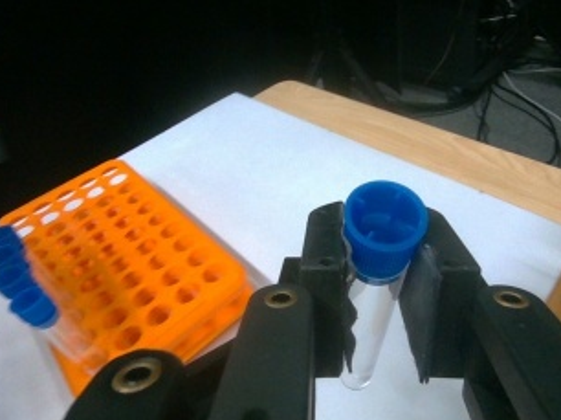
Question: If this camera image were flipped horizontally twice, which side of the blue cap at [32, 305] would the blue-capped tube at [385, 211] be on: left or right?
Answer: right

Question: Panning which way, left or right, would bring the blue cap at [32, 305] through the centre of the view before it exits?
Answer: left

Question: To make the blue cap at [32, 305] as far from the camera as the blue-capped tube, which way would the blue cap at [32, 305] need to move, toward the camera or away from the camera?
Answer: toward the camera

